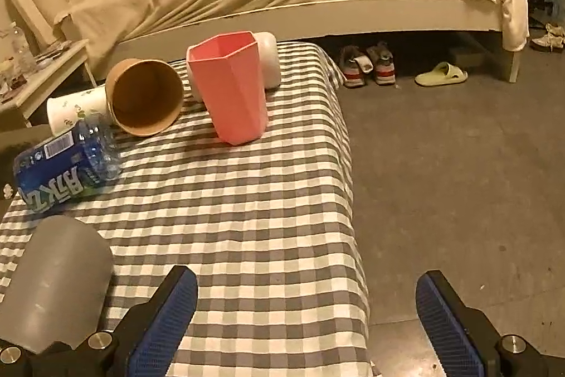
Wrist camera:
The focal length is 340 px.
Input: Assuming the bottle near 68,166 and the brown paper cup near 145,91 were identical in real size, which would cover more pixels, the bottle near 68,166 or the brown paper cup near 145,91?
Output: The bottle
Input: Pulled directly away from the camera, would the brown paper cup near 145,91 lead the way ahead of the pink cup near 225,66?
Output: Yes
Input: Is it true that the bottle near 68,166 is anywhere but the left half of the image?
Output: No
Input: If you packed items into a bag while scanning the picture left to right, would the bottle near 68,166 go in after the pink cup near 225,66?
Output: No
